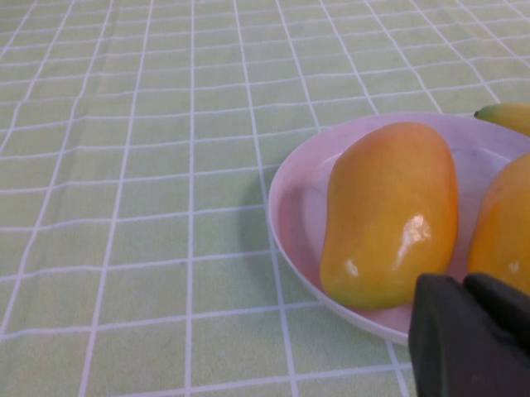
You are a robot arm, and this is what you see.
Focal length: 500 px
Could you tell me how far apart the banana at (510, 115) and the pink plate at (483, 146) really are? -> About 27 mm
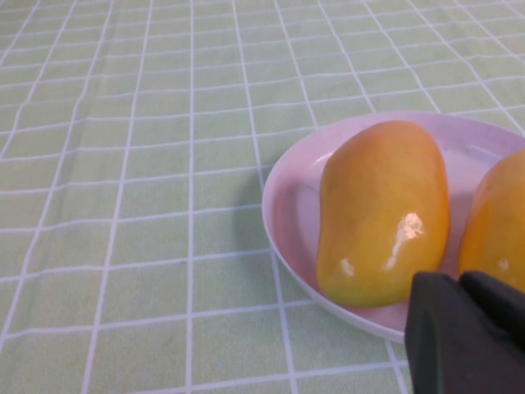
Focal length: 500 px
Could you tell me how far apart the pink plate at (472, 145) and the yellow skin at (385, 215) really are? -> About 149 mm
